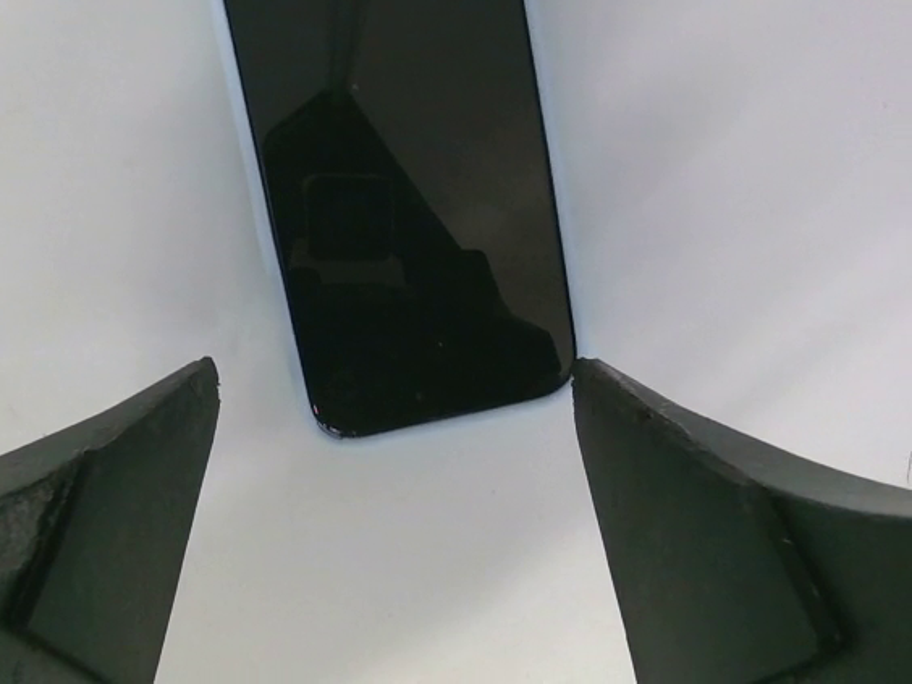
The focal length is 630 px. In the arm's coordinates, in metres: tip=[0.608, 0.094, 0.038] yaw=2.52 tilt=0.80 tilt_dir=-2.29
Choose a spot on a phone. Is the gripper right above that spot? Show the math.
Phone: pixel (379, 20)
Spot straight below the gripper: (387, 365)
Offset right in the picture: about -0.002 m
Offset up in the picture: about 0.085 m
Picture right, in the arm's axes = (cos(yaw), sin(yaw)) = (cos(2.52), sin(2.52)) = (-0.813, 0.582)
Picture up, in the arm's axes = (-sin(yaw), cos(yaw)) = (-0.582, -0.813)
Move = offset right * picture right + offset up * picture up = -0.002 * (-0.813, 0.582) + 0.085 * (-0.582, -0.813) = (-0.048, -0.070) m
New position = tip + move = (0.608, 0.094) + (-0.048, -0.070) = (0.560, 0.024) m
Length of the move = sqrt((-0.048)^2 + (-0.070)^2) = 0.085 m
Lined up (within 0.02 m)? 0.085 >= 0.02, so no
